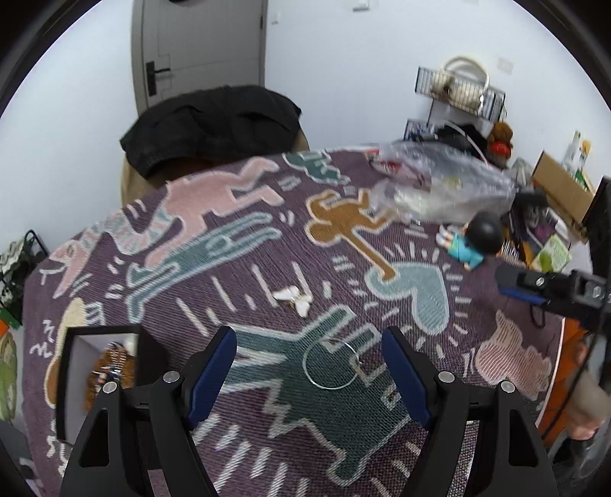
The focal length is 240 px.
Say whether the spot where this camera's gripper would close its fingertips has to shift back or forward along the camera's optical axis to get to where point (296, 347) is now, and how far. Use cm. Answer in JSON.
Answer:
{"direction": "forward", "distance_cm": 7.7}

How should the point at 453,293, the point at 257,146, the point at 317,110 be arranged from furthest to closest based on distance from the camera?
1. the point at 317,110
2. the point at 257,146
3. the point at 453,293

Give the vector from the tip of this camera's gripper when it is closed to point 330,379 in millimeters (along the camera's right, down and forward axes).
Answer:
(21, 64, 58)

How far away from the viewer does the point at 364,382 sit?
186 millimetres

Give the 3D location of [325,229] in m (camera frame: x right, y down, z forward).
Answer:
(0.025, -0.050, 0.319)

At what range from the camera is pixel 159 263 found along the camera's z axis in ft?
0.86

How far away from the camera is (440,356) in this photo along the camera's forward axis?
0.20 m

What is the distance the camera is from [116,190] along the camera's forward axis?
110.2 cm

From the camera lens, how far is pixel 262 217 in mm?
331

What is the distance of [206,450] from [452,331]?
27.0cm

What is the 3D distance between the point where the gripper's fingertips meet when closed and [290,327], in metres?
0.10

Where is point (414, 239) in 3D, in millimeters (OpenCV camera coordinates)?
(158, -38, 321)

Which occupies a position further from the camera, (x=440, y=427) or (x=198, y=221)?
(x=198, y=221)

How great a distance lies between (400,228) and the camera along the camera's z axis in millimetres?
335

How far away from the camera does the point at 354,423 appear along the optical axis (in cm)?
16.2

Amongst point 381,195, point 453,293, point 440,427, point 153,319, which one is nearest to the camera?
point 440,427

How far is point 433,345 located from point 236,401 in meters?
0.20

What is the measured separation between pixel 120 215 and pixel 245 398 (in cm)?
33.9

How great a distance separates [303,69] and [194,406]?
1442 millimetres

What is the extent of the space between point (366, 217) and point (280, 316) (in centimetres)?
20.6

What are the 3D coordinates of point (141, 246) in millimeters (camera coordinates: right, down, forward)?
(-244, -29, 281)

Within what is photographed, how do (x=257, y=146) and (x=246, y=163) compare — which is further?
(x=257, y=146)

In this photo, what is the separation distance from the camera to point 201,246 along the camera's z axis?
28.5cm

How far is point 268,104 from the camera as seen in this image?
1.635 feet

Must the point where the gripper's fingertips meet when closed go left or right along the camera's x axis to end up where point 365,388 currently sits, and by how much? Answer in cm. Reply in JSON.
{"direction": "right", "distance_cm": 5.1}

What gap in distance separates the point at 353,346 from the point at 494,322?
0.639 feet

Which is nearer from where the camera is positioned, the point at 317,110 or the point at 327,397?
the point at 327,397
